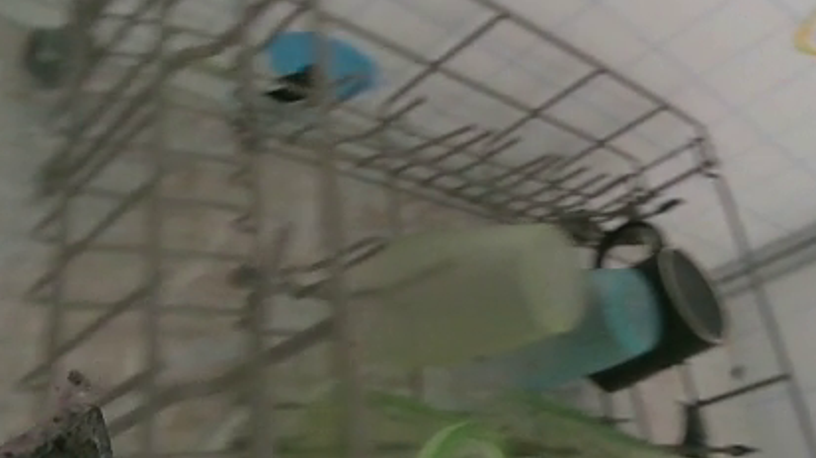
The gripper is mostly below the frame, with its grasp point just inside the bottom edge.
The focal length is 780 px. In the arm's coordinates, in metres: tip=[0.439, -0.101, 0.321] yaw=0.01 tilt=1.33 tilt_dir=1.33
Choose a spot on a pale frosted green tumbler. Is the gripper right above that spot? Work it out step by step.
Pale frosted green tumbler: at (469, 287)
Spot straight below the gripper: below the picture
Error right in the picture ≈ 0.162 m
Error up in the picture ≈ 0.184 m
Picture right, in the arm's axes = (cos(yaw), sin(yaw)) = (cos(0.01), sin(0.01)) = (1.000, 0.010)
Picture up, in the arm's axes = (-sin(yaw), cos(yaw)) = (-0.010, 1.000)
Move = error right × picture right + error up × picture up = 0.162 × (1.000, 0.010) + 0.184 × (-0.010, 1.000) = (0.160, 0.186) m
Goal = tip + move = (0.439, -0.101) + (0.160, 0.186) = (0.599, 0.085) m
Length of the move = √(0.160² + 0.186²) = 0.245 m
Lined up (within 0.02 m)? 0.245 ≥ 0.02, so no
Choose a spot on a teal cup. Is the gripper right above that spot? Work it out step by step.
Teal cup: at (627, 316)
Spot straight below the gripper: below the picture
Error right in the picture ≈ 0.290 m
Error up in the picture ≈ 0.220 m
Picture right, in the arm's axes = (cos(yaw), sin(yaw)) = (cos(0.01), sin(0.01)) = (1.000, 0.010)
Picture up, in the arm's axes = (-sin(yaw), cos(yaw)) = (-0.010, 1.000)
Move = error right × picture right + error up × picture up = 0.290 × (1.000, 0.010) + 0.220 × (-0.010, 1.000) = (0.288, 0.223) m
Goal = tip + move = (0.439, -0.101) + (0.288, 0.223) = (0.727, 0.122) m
Length of the move = √(0.288² + 0.223²) = 0.364 m
Lined up (within 0.02 m)? 0.364 ≥ 0.02, so no
